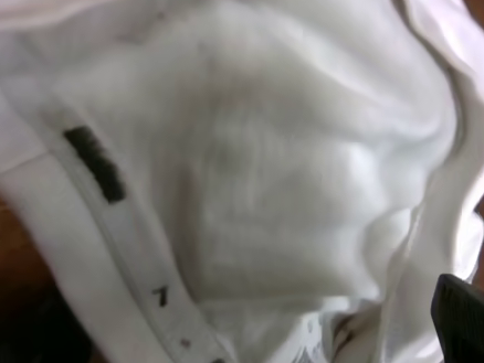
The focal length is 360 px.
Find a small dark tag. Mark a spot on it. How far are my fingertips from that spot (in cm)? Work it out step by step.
Where the fingertips would meet: at (265, 292), depth ≈ 9.5 cm
Small dark tag: at (94, 164), depth ≈ 8.4 cm
Ahead = object depth - fingertip depth = 8.4 - 9.5 = -1.1 cm
Right of the fingertips ≈ -4.0 cm
Down from the fingertips ≈ -3.4 cm
Total distance = sqrt(ahead^2 + right^2 + down^2) = sqrt((-1.1)^2 + (-4.0)^2 + (-3.4)^2) = 5.4 cm
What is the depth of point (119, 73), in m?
0.09
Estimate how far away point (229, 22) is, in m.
0.10
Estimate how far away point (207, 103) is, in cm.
10.1
